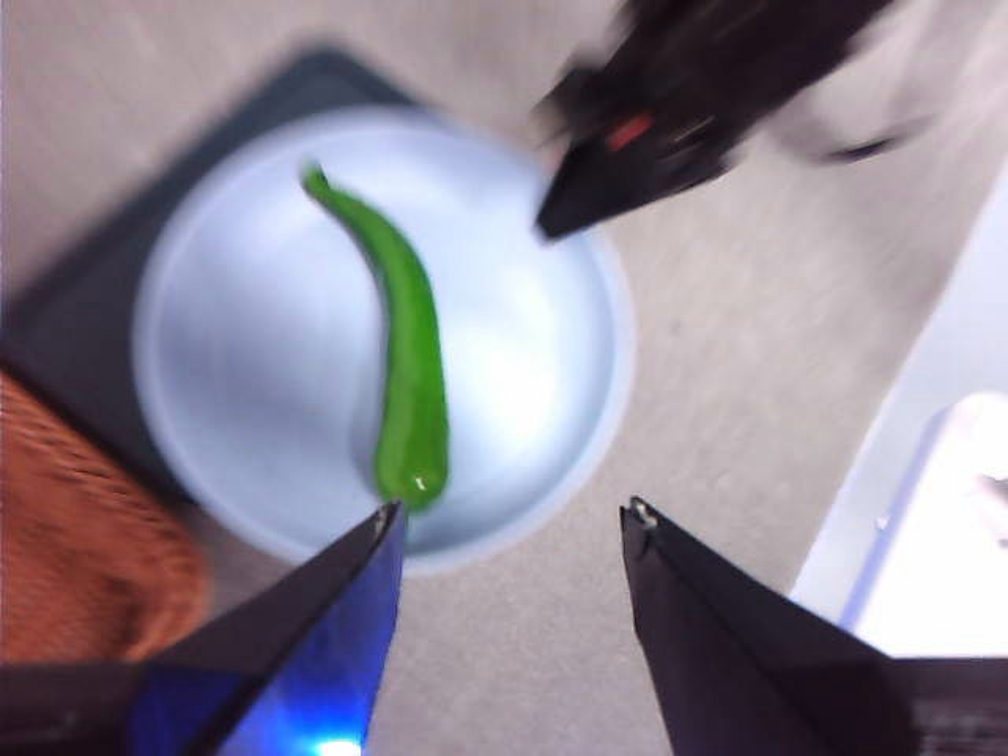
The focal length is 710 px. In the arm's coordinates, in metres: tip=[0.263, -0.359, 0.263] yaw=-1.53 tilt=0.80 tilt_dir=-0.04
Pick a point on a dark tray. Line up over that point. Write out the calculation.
Dark tray: at (79, 300)
Going straight down, the gripper lands at: (478, 643)
Error right in the picture ≈ -0.217 m
Error up in the picture ≈ 0.173 m
Picture right, in the arm's axes = (cos(yaw), sin(yaw)) = (cos(-1.53), sin(-1.53)) = (0.041, -0.999)
Picture up, in the arm's axes = (-sin(yaw), cos(yaw)) = (0.999, 0.041)
Move = error right × picture right + error up × picture up = -0.217 × (0.041, -0.999) + 0.173 × (0.999, 0.041) = (0.164, 0.224) m
Goal = tip + move = (0.263, -0.359) + (0.164, 0.224) = (0.427, -0.135) m
Length of the move = √(0.164² + 0.224²) = 0.278 m
Already lined up (within 0.02 m)? 0.278 ≥ 0.02, so no
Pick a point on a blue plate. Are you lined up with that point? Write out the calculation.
Blue plate: at (237, 315)
Going straight down, the gripper lands at: (478, 643)
Error right in the picture ≈ -0.126 m
Error up in the picture ≈ 0.153 m
Picture right, in the arm's axes = (cos(yaw), sin(yaw)) = (cos(-1.53), sin(-1.53)) = (0.041, -0.999)
Picture up, in the arm's axes = (-sin(yaw), cos(yaw)) = (0.999, 0.041)
Move = error right × picture right + error up × picture up = -0.126 × (0.041, -0.999) + 0.153 × (0.999, 0.041) = (0.148, 0.132) m
Goal = tip + move = (0.263, -0.359) + (0.148, 0.132) = (0.411, -0.227) m
Length of the move = √(0.148² + 0.132²) = 0.198 m
Lined up (within 0.02 m)? 0.198 ≥ 0.02, so no
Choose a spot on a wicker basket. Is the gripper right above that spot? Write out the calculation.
Wicker basket: at (79, 536)
Going straight down, the gripper lands at: (478, 643)
Error right in the picture ≈ -0.186 m
Error up in the picture ≈ 0.046 m
Picture right, in the arm's axes = (cos(yaw), sin(yaw)) = (cos(-1.53), sin(-1.53)) = (0.041, -0.999)
Picture up, in the arm's axes = (-sin(yaw), cos(yaw)) = (0.999, 0.041)
Move = error right × picture right + error up × picture up = -0.186 × (0.041, -0.999) + 0.046 × (0.999, 0.041) = (0.038, 0.188) m
Goal = tip + move = (0.263, -0.359) + (0.038, 0.188) = (0.301, -0.171) m
Length of the move = √(0.038² + 0.188²) = 0.192 m
Lined up (within 0.02 m)? 0.192 ≥ 0.02, so no
